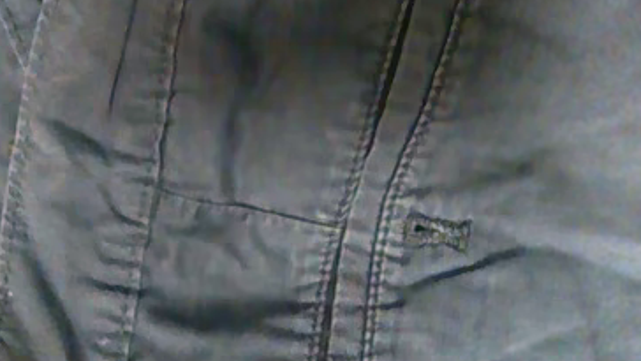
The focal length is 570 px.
In this picture, how far from the camera is the spot at pixel (x=372, y=37)? Use centimetres. A rough figure will do.
17

I want to know how far the spot at pixel (x=101, y=39) is from the spot at pixel (x=372, y=37). Use centimetres. A rough figure will do.
8

More than 30 cm between the camera and the spot at pixel (x=589, y=145)? Answer yes or no.
No.

Please estimate how far the spot at pixel (x=395, y=118) lies from the spot at pixel (x=589, y=145). Use centimetres. A rough figure will do.
6

Guess how far the spot at pixel (x=187, y=273) is from the lens. Use centimetres. A rough figure will do.
17

How far does the camera sit from the spot at pixel (x=143, y=9)? Use centimetres. A rough figure will do.
16

Report the depth value at the spot at pixel (x=395, y=118). Use centimetres. A rough figure will do.
18

What's the range from the camera to the spot at pixel (x=50, y=43)? Use centimetres. A rough figure will do.
15

